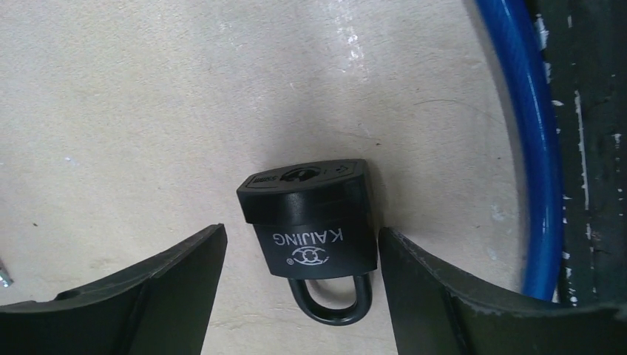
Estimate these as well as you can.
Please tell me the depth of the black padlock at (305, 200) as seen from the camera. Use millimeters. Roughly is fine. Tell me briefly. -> It's roughly 128 mm from the lens.
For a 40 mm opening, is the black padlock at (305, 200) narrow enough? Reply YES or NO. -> NO
